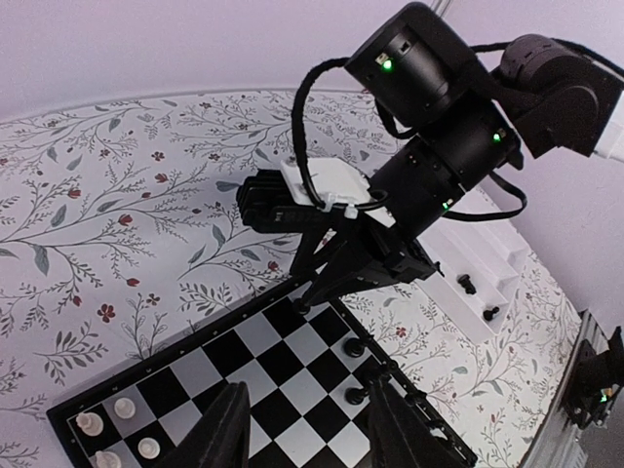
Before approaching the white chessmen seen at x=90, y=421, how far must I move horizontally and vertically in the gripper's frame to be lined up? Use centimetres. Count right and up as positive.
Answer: [-14.8, -10.0]
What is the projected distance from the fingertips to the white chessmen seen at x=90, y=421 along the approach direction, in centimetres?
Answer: 3.0
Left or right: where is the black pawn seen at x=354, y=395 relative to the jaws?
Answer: right
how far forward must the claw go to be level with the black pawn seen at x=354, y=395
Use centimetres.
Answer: 11.5
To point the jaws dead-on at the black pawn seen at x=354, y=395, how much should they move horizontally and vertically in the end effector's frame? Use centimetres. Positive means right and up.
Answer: [3.9, -15.9]
